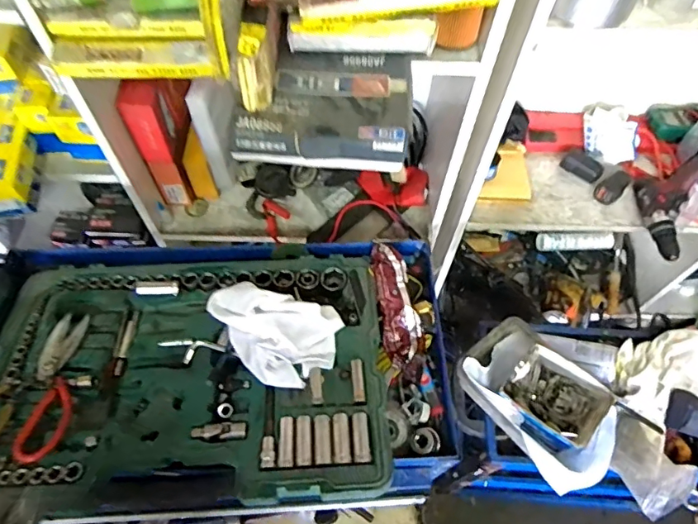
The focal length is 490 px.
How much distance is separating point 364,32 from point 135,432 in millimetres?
602

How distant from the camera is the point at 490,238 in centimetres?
154.8

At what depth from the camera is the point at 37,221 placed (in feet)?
4.433

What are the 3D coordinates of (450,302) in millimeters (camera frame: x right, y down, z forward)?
(302, 122, 1465)

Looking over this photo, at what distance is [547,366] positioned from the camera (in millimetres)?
832

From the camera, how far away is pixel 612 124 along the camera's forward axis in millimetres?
1159

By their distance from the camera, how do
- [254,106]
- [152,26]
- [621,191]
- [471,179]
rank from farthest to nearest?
[621,191] > [471,179] > [152,26] > [254,106]

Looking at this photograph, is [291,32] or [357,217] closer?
[291,32]

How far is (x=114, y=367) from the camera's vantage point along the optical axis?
74.1 cm

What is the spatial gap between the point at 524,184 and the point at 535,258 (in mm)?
550

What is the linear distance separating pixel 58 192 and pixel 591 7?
1311mm

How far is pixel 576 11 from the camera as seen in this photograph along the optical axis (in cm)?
66.0

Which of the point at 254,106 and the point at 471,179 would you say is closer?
the point at 254,106

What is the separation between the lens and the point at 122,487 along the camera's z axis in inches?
25.47

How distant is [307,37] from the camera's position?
624 mm

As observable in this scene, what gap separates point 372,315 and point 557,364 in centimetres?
32.3

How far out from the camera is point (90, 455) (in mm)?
651

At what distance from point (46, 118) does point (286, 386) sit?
669 mm

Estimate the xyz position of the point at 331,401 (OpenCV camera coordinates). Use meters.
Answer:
(-0.025, 0.199, 0.704)

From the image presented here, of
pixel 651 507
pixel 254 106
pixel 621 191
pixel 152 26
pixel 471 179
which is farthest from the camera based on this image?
pixel 621 191

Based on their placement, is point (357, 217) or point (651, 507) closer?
point (651, 507)

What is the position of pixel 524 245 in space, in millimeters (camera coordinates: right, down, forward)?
(576, -53, 1612)

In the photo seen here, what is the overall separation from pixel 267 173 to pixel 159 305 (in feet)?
1.553
